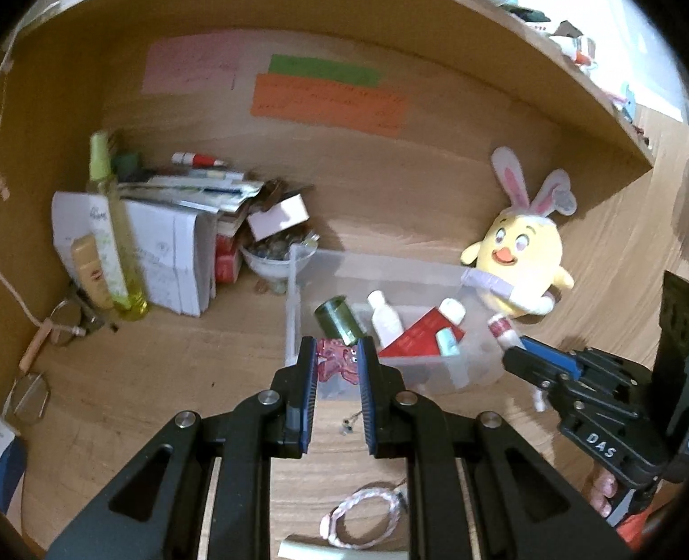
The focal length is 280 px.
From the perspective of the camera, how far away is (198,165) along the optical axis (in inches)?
12.46

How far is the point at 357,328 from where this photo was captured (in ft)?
0.903

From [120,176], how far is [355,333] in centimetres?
36.6

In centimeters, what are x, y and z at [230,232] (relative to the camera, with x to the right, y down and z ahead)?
(-13.2, -5.5, 29.5)

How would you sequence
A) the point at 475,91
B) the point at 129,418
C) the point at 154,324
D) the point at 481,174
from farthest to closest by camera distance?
the point at 481,174 > the point at 475,91 > the point at 154,324 > the point at 129,418

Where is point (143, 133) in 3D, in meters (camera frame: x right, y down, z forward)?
(-0.294, -0.214, 0.281)

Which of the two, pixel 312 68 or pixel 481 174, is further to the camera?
pixel 481 174

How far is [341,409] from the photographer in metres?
0.245

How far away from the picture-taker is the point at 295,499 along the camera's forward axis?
0.543ft

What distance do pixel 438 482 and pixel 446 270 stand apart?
1.147 ft

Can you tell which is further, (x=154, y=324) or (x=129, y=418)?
(x=154, y=324)

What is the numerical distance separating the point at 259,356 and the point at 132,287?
0.567 ft

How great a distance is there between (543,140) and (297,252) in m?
0.474

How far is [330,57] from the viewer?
27.2 cm

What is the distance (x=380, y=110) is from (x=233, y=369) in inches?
14.58

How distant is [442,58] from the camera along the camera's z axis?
0.254m

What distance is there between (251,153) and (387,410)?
371 mm

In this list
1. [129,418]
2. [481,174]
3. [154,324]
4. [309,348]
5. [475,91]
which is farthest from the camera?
[481,174]

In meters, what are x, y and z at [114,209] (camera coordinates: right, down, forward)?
(-0.224, -0.068, 0.192)

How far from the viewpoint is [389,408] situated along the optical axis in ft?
0.238

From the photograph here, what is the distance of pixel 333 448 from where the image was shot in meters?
0.211

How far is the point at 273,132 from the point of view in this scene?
327 mm

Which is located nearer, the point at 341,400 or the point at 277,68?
the point at 341,400
